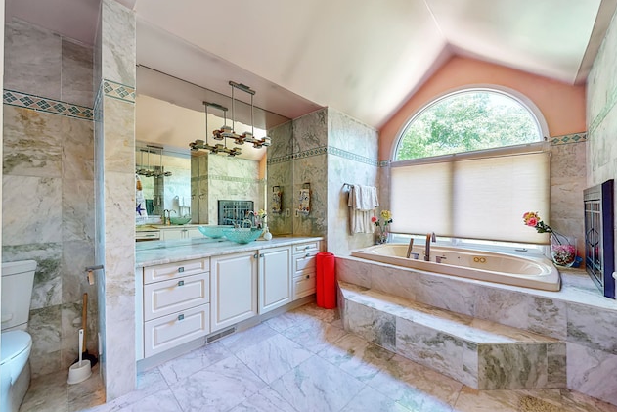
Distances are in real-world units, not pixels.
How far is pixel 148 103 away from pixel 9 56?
0.83m

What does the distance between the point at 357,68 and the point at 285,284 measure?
99.5 inches

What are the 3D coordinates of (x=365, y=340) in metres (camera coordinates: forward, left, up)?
(2.12, -0.50, -1.19)

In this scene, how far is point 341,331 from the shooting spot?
2.27m

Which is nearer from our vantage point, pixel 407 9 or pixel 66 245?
pixel 66 245

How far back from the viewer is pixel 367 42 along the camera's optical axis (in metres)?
2.44

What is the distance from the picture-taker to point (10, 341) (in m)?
1.37

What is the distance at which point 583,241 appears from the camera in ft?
7.83

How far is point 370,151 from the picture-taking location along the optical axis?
145 inches

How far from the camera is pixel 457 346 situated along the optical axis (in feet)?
5.38

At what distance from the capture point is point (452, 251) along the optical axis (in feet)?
9.73

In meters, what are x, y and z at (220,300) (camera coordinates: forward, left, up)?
(2.09, 0.77, -0.83)

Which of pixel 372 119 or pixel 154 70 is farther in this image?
pixel 372 119

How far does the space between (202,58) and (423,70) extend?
2705 mm

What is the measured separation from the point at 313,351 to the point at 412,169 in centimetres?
278

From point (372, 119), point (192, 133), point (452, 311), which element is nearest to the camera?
point (452, 311)

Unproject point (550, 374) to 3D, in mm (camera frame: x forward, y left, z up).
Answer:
(1548, -1572, -1095)

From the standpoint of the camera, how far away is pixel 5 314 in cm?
145

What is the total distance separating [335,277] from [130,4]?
293 cm

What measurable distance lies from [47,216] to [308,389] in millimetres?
2178

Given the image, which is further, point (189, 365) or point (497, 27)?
point (497, 27)

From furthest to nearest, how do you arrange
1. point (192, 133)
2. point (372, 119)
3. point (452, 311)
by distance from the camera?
point (372, 119) > point (192, 133) > point (452, 311)

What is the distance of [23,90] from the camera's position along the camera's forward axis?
1639 millimetres
